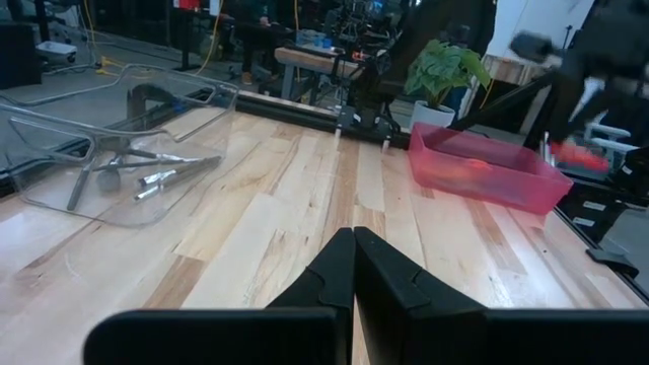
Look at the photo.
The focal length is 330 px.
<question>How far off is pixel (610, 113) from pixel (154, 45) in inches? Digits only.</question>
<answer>202.7</answer>
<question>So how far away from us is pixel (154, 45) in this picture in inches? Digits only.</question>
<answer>172.4</answer>
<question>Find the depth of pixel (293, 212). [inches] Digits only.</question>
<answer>17.2</answer>
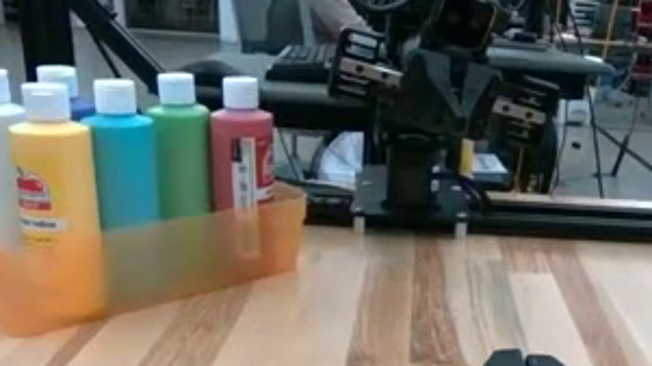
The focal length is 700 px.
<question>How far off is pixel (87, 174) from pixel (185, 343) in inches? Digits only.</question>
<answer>5.4</answer>
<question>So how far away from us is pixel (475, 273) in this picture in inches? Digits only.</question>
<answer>25.2</answer>
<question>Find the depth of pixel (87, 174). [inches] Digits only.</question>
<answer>21.0</answer>
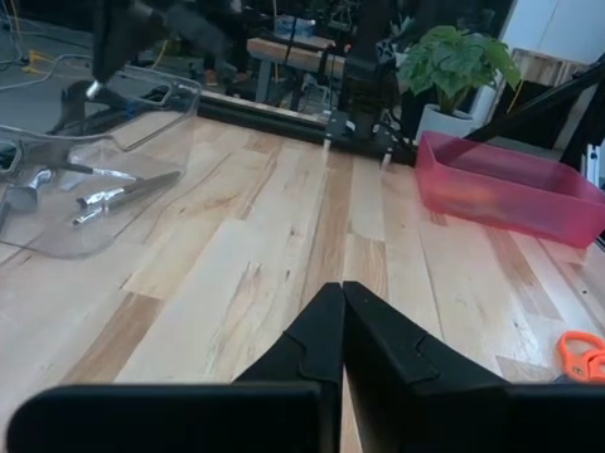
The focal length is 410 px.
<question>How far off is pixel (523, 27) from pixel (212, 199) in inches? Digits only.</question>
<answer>174.5</answer>
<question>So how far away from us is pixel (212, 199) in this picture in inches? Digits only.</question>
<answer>19.6</answer>
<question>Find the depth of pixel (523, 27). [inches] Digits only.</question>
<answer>151.4</answer>
